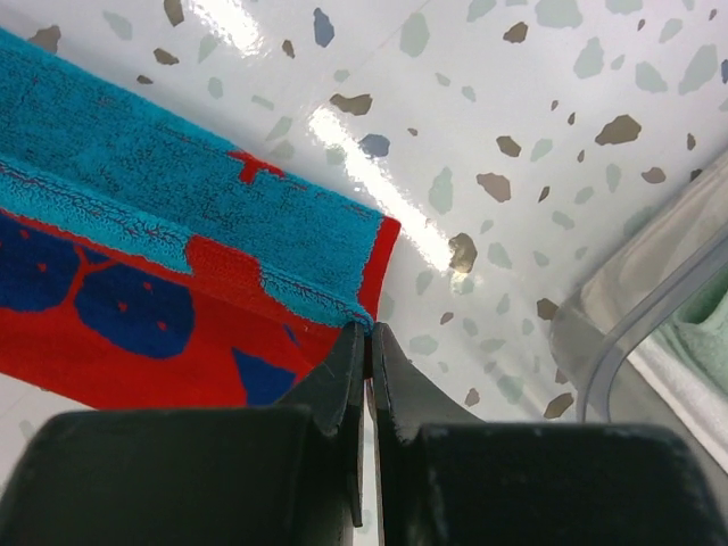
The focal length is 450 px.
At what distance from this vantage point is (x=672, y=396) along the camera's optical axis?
25.8 cm

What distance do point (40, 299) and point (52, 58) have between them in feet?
0.351

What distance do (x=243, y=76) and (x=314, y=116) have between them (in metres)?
0.036

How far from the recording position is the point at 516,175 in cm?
22.9

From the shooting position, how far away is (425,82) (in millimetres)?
213

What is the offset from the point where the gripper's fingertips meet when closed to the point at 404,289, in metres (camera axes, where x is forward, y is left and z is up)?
(0.087, -0.018, 0.013)

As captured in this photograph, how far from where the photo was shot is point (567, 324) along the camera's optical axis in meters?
0.248

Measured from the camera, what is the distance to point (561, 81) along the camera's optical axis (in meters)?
0.221

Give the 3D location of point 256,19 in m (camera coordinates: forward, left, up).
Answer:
(0.198, 0.052, 0.116)

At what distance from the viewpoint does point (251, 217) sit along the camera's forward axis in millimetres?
191

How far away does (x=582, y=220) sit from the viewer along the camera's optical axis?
0.239 meters

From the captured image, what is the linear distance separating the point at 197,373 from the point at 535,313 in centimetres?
18.2

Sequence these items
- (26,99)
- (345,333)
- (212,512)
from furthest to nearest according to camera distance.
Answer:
(26,99), (345,333), (212,512)

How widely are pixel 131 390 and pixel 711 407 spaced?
314 mm

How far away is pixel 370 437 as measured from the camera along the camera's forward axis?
10.4 cm

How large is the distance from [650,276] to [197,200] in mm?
221

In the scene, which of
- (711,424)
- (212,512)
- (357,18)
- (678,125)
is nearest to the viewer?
(212,512)

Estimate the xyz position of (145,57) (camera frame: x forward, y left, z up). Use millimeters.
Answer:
(196, 101, 99)

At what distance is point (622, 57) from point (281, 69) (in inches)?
6.64

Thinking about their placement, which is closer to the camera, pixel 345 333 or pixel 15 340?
pixel 345 333

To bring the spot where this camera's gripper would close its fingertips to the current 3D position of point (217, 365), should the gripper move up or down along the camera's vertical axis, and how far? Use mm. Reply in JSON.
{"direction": "down", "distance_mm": 25}

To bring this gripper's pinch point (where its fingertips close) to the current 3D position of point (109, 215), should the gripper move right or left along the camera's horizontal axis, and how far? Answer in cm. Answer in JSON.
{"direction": "left", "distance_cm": 8.1}

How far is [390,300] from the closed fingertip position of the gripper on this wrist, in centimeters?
8.8

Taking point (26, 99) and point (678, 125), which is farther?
point (678, 125)

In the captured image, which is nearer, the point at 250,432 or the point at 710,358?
the point at 250,432

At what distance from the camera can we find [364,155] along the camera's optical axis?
8.56 inches

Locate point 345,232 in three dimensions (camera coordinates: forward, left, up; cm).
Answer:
(20.2, 1.3, 2.1)
